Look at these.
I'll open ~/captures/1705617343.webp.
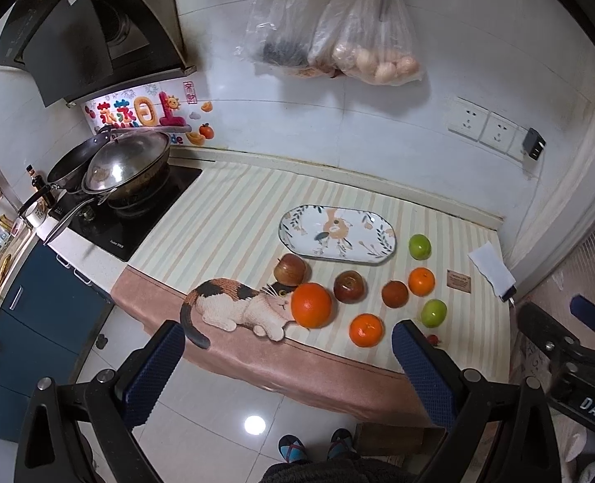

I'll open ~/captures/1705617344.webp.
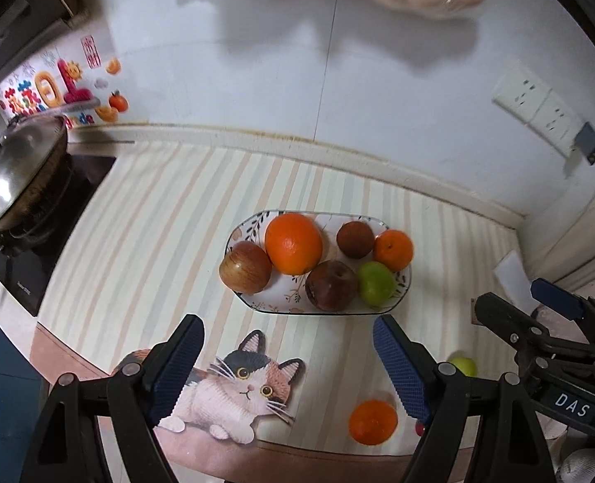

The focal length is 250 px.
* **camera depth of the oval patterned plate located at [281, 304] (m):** 0.335
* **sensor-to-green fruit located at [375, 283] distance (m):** 0.318
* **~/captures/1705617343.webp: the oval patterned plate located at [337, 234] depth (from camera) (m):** 0.611
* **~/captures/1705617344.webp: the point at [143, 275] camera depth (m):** 0.347
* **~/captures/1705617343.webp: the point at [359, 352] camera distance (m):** 0.440
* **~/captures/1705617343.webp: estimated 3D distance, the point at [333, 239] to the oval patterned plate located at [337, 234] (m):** 0.021
